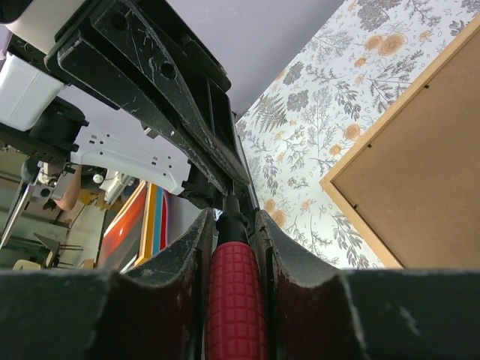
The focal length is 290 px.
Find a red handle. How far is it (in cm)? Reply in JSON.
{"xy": [235, 319], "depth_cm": 9.5}
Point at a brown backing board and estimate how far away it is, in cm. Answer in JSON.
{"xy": [412, 184], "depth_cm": 36.6}
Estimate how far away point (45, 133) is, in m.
0.44
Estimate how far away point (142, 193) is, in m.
1.00
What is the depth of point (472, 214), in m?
0.30
